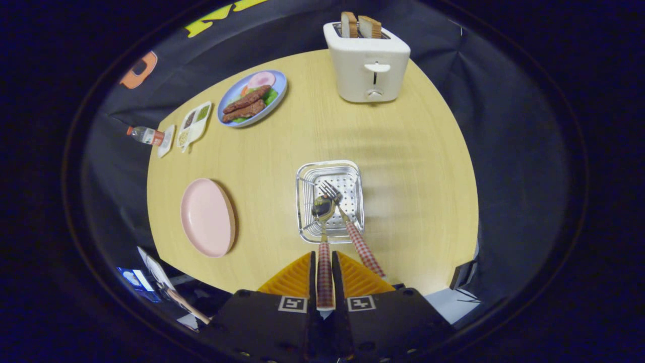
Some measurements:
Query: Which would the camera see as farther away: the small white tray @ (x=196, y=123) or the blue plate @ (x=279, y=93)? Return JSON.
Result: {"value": "small white tray"}
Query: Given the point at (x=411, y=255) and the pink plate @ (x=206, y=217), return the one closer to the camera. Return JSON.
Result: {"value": "point at (x=411, y=255)"}
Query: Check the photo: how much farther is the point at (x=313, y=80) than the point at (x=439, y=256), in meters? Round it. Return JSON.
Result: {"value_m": 0.08}
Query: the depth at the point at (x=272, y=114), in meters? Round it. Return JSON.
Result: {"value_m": 0.32}
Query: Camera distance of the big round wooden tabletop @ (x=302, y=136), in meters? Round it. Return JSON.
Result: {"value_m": 0.30}
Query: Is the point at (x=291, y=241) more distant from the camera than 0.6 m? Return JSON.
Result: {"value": false}
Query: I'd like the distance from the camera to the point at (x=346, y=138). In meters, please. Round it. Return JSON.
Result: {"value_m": 0.29}
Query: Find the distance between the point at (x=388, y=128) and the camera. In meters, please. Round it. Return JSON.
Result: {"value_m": 0.28}
